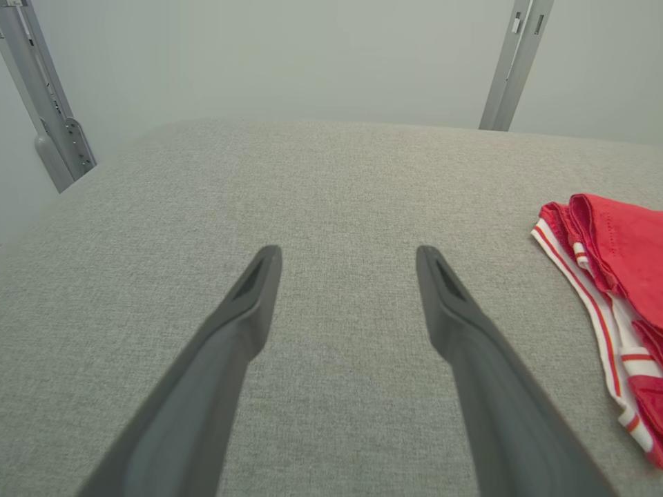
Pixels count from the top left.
> How far would I have to move to get from the surface at (x=3, y=288) to the surface at (x=207, y=27) in a straight line?
640 millimeters
> How far would I have to move to get from the surface at (x=609, y=410) to the surface at (x=56, y=249) in a straight line?
383 millimeters
> How far would I have to move to get from the surface at (x=200, y=134) to the surface at (x=551, y=377) in a straight line?
436 millimeters
